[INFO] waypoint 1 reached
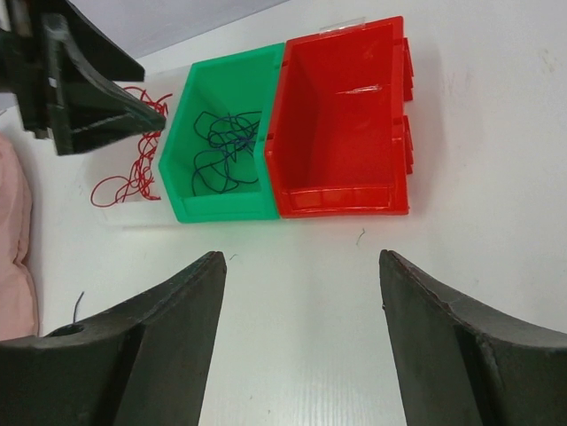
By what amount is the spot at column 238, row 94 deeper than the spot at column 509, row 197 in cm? About 14.8cm.
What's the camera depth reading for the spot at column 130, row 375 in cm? About 7.1cm.
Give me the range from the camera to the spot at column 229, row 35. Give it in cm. About 58.6cm.
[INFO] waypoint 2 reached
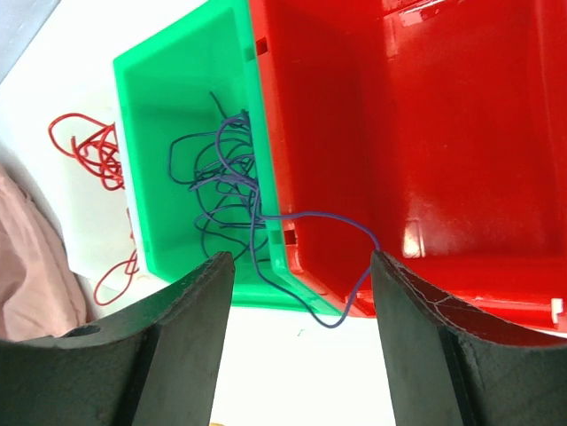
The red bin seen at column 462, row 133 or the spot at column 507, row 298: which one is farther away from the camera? The red bin seen at column 462, row 133.
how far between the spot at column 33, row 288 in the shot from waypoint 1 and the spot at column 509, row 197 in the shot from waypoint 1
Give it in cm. About 55.5cm.
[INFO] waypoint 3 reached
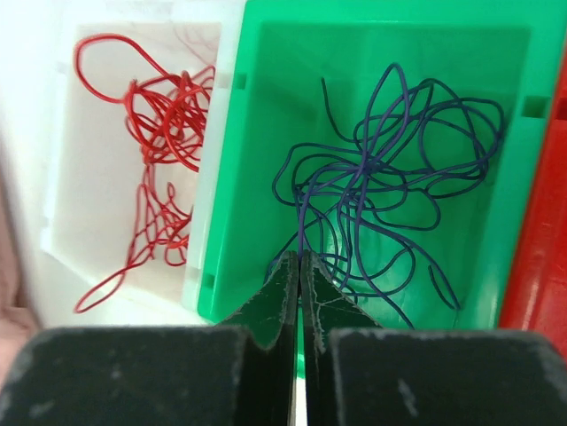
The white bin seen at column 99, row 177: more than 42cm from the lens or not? No.
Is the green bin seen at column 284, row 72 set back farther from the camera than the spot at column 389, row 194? No.
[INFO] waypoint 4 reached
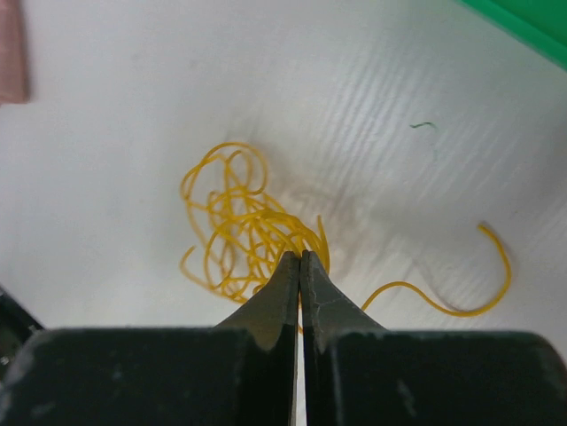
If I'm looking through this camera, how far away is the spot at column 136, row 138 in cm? About 24.1cm.
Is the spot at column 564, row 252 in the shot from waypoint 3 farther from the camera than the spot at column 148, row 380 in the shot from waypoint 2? Yes.
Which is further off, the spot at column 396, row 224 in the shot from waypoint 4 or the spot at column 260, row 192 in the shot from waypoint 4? The spot at column 260, row 192 in the shot from waypoint 4.
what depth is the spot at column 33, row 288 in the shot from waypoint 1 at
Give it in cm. About 50.2cm.
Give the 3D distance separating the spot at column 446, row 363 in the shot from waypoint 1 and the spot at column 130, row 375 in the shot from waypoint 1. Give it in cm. About 6.2cm.
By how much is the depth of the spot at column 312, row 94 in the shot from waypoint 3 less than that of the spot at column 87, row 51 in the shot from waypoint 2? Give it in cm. 21.9cm.
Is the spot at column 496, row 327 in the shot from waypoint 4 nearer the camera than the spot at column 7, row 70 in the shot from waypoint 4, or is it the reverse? The spot at column 496, row 327 in the shot from waypoint 4.
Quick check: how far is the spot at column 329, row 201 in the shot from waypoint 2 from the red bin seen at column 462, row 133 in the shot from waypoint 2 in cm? About 8.0cm.
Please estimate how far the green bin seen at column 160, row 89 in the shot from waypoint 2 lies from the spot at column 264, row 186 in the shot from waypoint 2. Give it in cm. About 12.5cm.
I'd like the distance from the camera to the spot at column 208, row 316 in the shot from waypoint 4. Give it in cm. About 25.1cm.
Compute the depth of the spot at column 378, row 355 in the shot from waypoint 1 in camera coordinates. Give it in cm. About 30.3cm.
